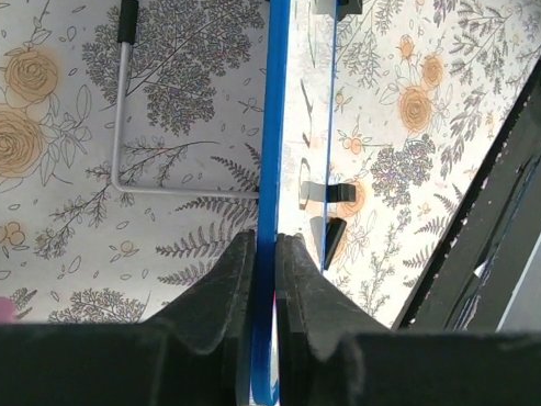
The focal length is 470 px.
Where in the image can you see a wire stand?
(119, 116)

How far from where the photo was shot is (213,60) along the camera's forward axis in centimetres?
31.9

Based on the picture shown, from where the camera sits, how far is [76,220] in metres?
0.284

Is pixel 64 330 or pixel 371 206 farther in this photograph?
pixel 371 206

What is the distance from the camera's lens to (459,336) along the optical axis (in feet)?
0.111

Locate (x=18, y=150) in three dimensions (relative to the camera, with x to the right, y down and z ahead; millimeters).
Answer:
(-142, -29, 264)

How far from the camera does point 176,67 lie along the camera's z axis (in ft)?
1.004

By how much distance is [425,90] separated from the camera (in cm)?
42.7

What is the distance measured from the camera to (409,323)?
44.2 centimetres

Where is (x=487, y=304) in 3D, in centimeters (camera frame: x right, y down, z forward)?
(23.1, 10.8, 49.9)

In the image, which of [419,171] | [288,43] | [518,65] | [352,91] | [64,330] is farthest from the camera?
[518,65]

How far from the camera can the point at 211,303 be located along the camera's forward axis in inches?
3.45

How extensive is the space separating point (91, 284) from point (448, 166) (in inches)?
13.21

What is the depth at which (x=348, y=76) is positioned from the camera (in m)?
0.380

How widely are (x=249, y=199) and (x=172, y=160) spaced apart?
0.211 feet

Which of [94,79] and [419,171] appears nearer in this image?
[94,79]

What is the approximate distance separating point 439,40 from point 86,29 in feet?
1.028

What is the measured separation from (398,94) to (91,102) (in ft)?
0.845
